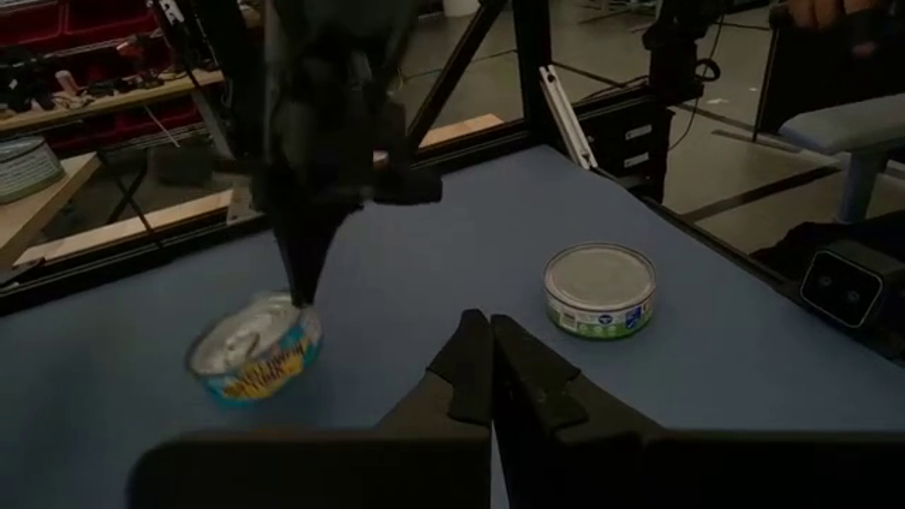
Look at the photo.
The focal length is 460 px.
teleop here, will the green-labelled tin at (601, 275) fit between the pads at 1 inch open? True or false?
false
Any idea how far the green-labelled tin at (601, 275) is from the blue-sided tin at (259, 347)?
I'd say 9.9 inches.
Between the blue-sided tin at (259, 347) and the green-labelled tin at (601, 275), which is at greater depth?
The green-labelled tin is farther.
